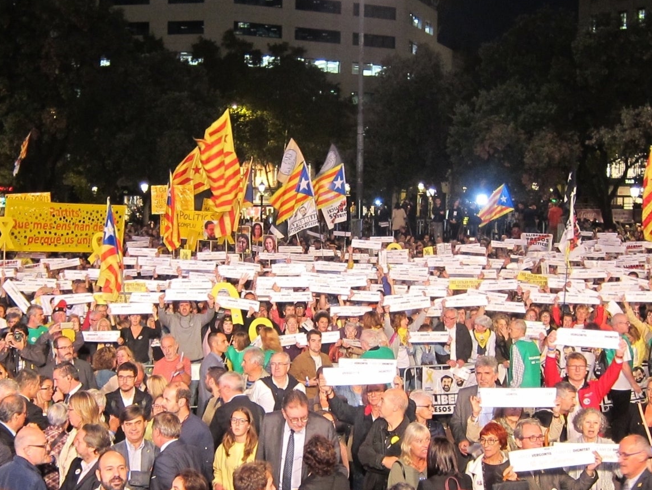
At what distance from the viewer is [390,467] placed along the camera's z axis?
7662 mm

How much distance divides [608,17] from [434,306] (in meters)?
29.0

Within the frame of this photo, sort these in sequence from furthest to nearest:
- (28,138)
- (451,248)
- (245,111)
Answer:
(245,111)
(28,138)
(451,248)

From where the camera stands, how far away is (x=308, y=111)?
66.9 meters

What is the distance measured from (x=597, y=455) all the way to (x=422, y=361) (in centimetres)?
565

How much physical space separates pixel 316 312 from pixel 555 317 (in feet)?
10.9

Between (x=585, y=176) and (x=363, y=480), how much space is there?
38780 millimetres

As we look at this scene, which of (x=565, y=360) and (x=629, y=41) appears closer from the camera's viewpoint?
(x=565, y=360)

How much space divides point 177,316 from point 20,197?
7.70 metres

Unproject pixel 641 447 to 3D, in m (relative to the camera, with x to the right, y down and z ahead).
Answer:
(1.98, 1.27, 6.98)

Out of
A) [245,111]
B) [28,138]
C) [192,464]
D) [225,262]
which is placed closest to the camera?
[192,464]

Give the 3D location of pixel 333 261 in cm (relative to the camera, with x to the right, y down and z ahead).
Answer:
(13, 33, 2142)

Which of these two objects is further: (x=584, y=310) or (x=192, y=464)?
(x=584, y=310)

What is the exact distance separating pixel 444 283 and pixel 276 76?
173 ft

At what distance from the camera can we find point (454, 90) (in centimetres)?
4847

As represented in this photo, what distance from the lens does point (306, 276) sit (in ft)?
54.4

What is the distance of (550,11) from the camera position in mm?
43929

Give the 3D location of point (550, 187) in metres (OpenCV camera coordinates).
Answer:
(8.31, -2.11, 41.49)

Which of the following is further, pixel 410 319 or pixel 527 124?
pixel 527 124

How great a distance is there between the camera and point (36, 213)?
818 inches

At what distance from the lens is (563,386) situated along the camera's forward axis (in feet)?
30.5

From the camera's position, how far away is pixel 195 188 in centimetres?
2237

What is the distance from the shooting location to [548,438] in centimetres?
827
